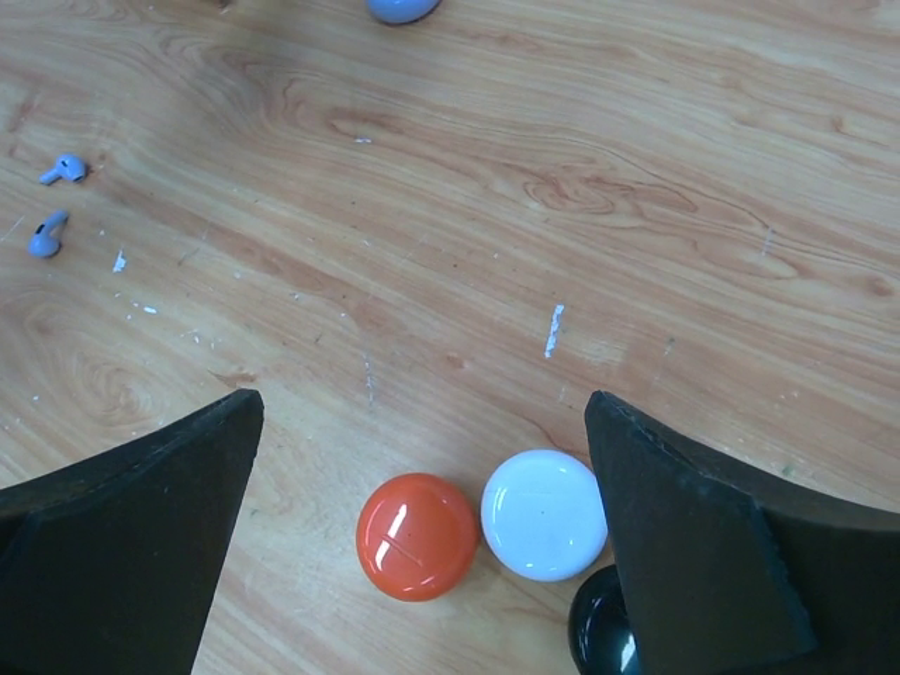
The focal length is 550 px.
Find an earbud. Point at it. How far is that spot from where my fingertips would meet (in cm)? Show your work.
Where the fingertips would meet: pixel (422, 406), depth ≈ 14.9 cm
Earbud: pixel (45, 245), depth ≈ 32.3 cm
Forward = object depth − fingertip depth = 32.3 − 14.9 = 17.4 cm
Right of the fingertips ≈ -23.3 cm
Down from the fingertips ≈ -7.2 cm
Distance = √(forward² + right² + down²) = √(17.4² + (-23.3)² + (-7.2)²) = 30.0 cm
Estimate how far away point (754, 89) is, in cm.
27.0
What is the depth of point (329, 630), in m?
0.23
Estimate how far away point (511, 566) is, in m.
0.21
